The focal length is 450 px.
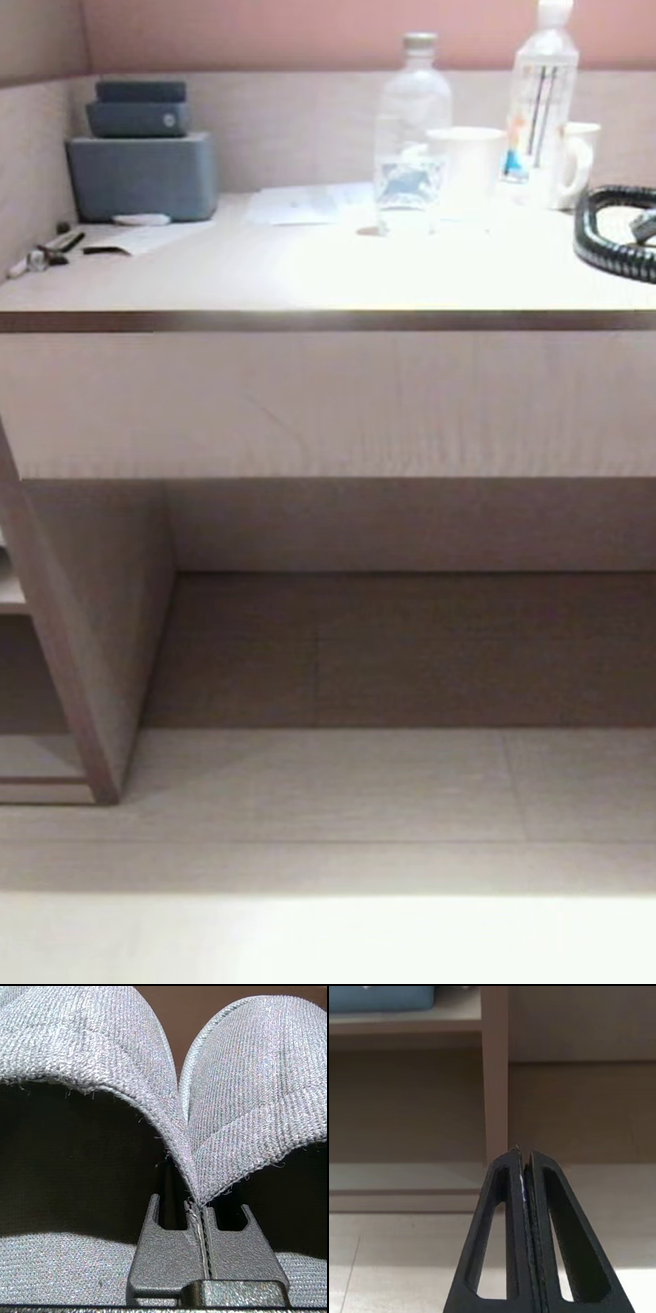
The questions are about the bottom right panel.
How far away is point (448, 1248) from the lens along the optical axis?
33.76 inches

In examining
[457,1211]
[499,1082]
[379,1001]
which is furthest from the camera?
[457,1211]

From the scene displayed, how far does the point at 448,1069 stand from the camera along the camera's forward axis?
3.727 feet

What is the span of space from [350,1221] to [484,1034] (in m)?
0.494

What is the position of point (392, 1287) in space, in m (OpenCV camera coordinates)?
(-0.182, 0.251, 0.799)

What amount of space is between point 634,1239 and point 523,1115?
1.366 feet

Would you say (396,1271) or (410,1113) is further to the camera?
(410,1113)

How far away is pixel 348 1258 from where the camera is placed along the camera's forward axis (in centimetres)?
84.4

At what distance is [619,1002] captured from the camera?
45.45 inches

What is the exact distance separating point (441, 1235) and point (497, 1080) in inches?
13.66

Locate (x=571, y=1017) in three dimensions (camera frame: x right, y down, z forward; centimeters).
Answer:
(20.1, -33.7, 118.5)

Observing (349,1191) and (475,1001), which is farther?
(349,1191)

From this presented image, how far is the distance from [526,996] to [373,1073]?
425mm

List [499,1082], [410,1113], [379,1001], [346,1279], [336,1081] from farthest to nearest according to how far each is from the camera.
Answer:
[336,1081]
[410,1113]
[346,1279]
[499,1082]
[379,1001]

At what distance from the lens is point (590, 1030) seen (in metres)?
1.208

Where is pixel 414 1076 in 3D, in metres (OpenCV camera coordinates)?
(-0.192, -0.181, 1.122)

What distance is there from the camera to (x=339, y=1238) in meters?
0.879

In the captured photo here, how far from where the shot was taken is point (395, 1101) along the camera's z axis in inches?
41.57

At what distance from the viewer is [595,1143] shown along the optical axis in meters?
1.050

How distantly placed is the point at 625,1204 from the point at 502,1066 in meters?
0.424

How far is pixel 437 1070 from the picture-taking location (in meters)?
1.133

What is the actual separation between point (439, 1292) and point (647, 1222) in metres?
0.431

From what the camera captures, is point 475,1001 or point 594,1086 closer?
point 475,1001
